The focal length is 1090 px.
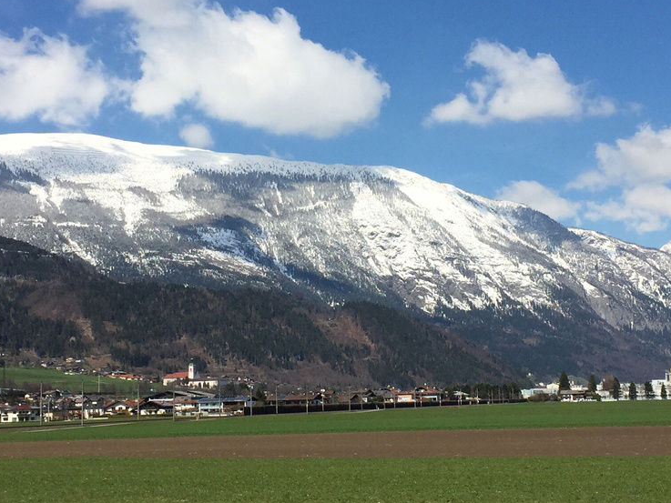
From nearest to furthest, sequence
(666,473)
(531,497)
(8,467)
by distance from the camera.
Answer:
(531,497)
(666,473)
(8,467)

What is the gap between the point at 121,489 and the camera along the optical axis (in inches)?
1954

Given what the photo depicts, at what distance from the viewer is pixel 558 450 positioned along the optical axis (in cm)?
7246

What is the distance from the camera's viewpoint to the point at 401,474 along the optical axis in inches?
2186

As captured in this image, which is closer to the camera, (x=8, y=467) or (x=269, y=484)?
(x=269, y=484)

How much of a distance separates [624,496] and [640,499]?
1232 millimetres

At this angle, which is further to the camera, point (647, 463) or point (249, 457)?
point (249, 457)

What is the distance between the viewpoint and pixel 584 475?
51.1 meters

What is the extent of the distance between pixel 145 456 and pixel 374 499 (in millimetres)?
38542

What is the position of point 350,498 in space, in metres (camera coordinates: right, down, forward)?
(0.63, 10.03, 43.99)

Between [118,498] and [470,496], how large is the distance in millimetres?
14529

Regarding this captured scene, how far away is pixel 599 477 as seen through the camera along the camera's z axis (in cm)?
4952

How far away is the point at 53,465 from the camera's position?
68.5m

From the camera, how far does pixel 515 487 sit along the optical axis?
46.8 metres

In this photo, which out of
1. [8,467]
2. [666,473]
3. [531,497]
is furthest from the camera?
[8,467]

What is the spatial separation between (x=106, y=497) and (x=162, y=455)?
34.0 meters

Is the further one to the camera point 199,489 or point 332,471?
point 332,471

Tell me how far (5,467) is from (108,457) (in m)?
11.7

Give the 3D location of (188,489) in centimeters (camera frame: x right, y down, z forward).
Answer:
(-660, 1076, 4899)

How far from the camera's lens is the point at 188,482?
174 ft

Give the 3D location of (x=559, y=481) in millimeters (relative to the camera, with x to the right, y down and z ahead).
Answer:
(9956, 10256, 48361)

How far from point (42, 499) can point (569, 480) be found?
22.9m

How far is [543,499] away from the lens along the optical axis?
41.4 m
